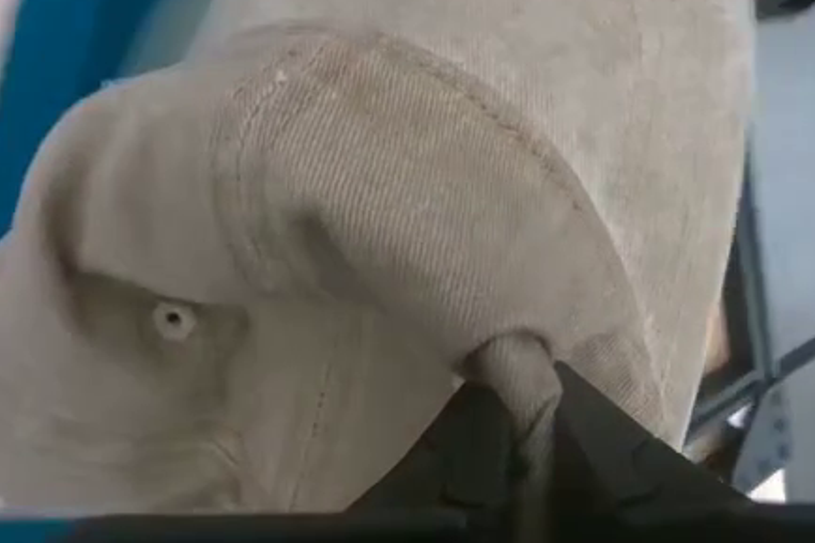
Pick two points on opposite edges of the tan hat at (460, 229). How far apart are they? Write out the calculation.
Physical size ≈ 15.1 cm
Endpoints: (12, 229), (731, 229)
Apparent size = 731 − 12 = 719 px
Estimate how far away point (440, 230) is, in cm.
9.5
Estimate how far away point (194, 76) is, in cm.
9.8
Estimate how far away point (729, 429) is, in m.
0.367
